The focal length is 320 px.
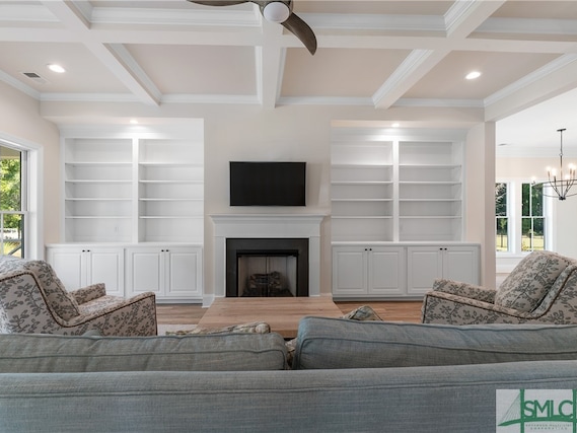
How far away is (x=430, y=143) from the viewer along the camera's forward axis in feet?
16.8

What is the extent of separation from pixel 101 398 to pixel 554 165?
340 inches

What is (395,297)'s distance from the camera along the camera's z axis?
4.56 metres

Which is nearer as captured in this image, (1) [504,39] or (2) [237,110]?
(1) [504,39]

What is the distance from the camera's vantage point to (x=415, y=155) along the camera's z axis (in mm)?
5102

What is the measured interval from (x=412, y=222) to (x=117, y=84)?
451 cm

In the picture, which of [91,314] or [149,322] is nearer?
[91,314]

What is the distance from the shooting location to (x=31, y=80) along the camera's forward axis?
352 centimetres

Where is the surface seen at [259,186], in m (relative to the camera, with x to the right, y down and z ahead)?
(-0.39, -0.39, 4.15)

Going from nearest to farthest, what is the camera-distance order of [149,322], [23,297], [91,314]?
[23,297], [91,314], [149,322]

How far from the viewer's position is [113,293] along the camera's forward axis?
4157mm

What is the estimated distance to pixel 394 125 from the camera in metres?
4.61

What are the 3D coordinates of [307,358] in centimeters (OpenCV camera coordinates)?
(5, 36, 82)

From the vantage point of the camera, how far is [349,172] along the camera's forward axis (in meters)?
5.04

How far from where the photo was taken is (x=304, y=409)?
66cm

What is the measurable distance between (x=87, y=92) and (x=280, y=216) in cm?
289

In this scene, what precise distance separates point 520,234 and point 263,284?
5.81 m

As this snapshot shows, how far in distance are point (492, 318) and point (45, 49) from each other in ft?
14.0

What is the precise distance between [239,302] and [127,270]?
2.18m

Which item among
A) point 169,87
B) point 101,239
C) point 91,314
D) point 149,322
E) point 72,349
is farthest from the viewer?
point 101,239

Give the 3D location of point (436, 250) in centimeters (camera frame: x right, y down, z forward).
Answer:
(205, 48, 455)

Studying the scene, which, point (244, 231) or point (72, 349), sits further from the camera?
point (244, 231)

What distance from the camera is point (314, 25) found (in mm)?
2526
